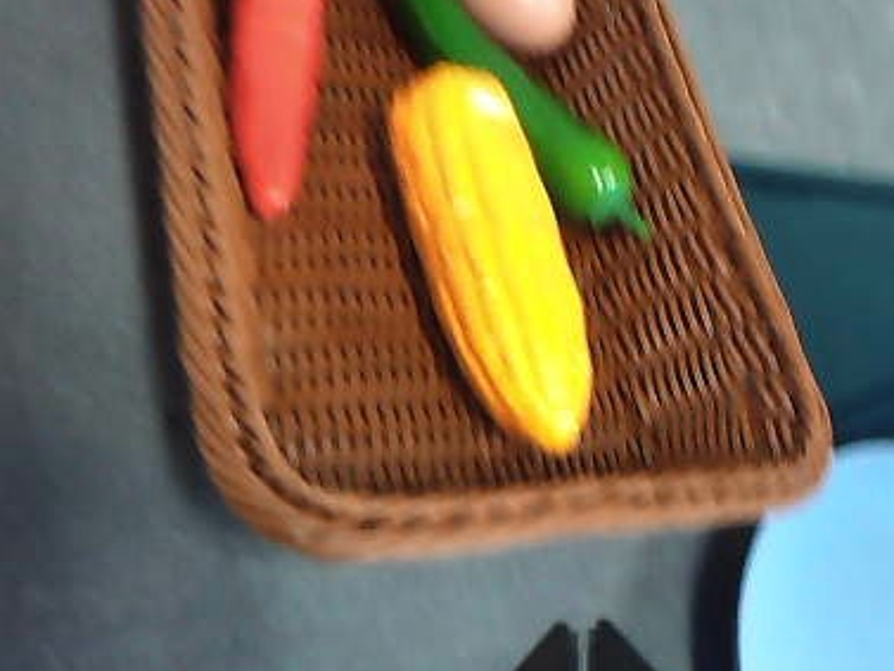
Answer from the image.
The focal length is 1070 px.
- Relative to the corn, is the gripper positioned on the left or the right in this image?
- Right
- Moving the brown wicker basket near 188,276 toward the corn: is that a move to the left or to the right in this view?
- Right
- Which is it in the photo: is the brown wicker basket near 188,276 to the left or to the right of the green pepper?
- Left
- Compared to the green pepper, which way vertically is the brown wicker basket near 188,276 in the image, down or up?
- Down
